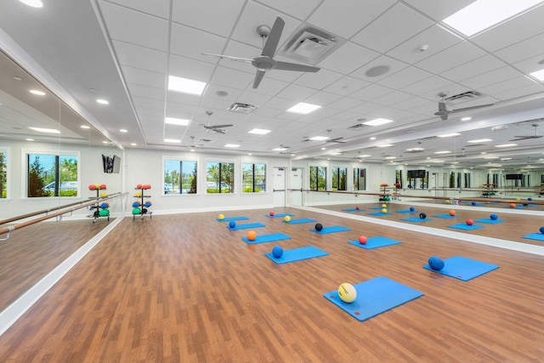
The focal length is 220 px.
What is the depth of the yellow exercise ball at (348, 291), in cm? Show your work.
Edges: (346, 282), (346, 303)
Physical size ≈ 23.1 cm
Size in pixels = 303 - 282 = 21 px
Depth = focal length · physical size / size in pixels = 220 · 23.1 / 21 = 242.0 cm
